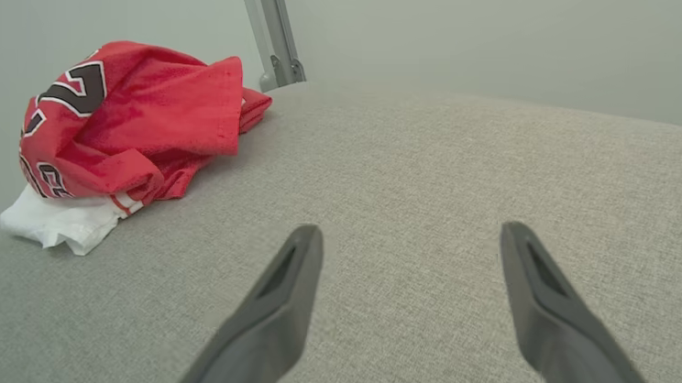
Next: pixel (317,116) or pixel (479,243), which is closer to the camera? Answer in a sentence. Answer: The nearer one is pixel (479,243).
Next: pixel (597,238) or pixel (512,158), which is closer to the camera? Answer in a sentence. Answer: The nearer one is pixel (597,238).
Next: pixel (410,118) or pixel (434,373), which is closer to the camera? Answer in a sentence. Answer: The nearer one is pixel (434,373).
How far is pixel (39,201) from where the picture was taken? Answer in a sentence. Answer: I'd say 41.4 centimetres.
If you stretched a string from pixel (479,243) straight to pixel (410,118), how long would it be? Answer in a sentence. Answer: My estimate is 20.4 centimetres.
